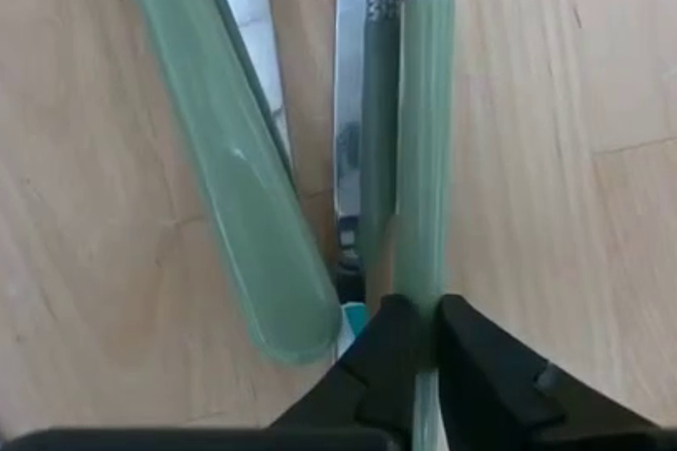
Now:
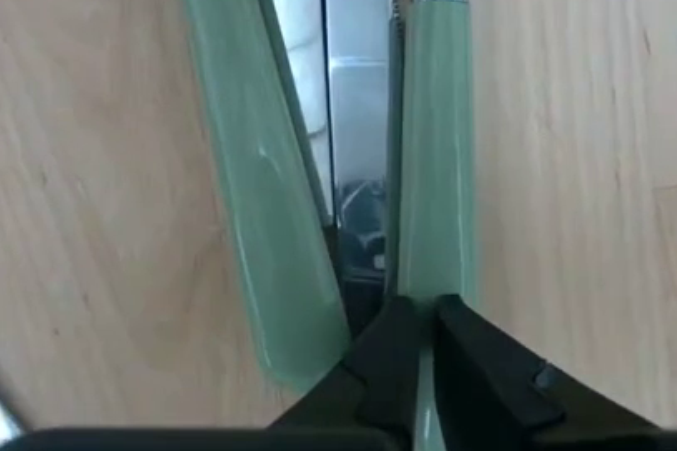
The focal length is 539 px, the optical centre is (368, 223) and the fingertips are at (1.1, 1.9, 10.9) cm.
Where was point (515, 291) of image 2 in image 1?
[468, 256]
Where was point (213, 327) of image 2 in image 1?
[179, 321]
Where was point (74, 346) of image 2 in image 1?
[38, 350]
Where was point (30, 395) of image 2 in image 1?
out of view
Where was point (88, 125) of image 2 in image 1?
[35, 128]
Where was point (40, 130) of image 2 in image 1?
out of view
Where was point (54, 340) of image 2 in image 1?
[17, 346]
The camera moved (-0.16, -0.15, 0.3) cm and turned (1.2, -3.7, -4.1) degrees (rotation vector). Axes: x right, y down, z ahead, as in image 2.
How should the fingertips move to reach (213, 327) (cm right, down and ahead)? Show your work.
Same point in image 1: (179, 321)
Lens distortion: small
Corrected for the turn = (179, 321) rotated by (-1.2, 3.7, 4.1) degrees = (210, 318)
Parallax in y = 318 - 327 = -9 px, too small to triangulate
Depth ≈ 10.1 cm
Right of the camera = (x - centre x) × depth / focal length = (213 - 368) × 10.1 / 539 = -2.9 cm
Down from the camera = (y - centre y) × depth / focal length = (327 - 223) × 10.1 / 539 = 1.9 cm
From the fingertips = (right, down, depth) - fingertips = (-2.9, 1.9, 10.1) - (1.1, 1.9, 10.9) = (-4.0, 0.0, -0.8) cm
Between the fingers? maybe
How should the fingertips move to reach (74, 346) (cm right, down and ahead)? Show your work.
Same point in image 1: (38, 350)
Lens distortion: small, but there's too little parallax to triangulate reliably
Depth ≈ 10.6 cm
Right of the camera = (x - centre x) × depth / focal length = (74 - 368) × 10.6 / 539 = -5.8 cm
Down from the camera = (y - centre y) × depth / focal length = (346 - 223) × 10.6 / 539 = 2.4 cm
From the fingertips = (right, down, depth) - fingertips = (-5.8, 2.4, 10.6) - (1.1, 1.9, 10.9) = (-6.9, 0.5, -0.3) cm
Between the fingers? no
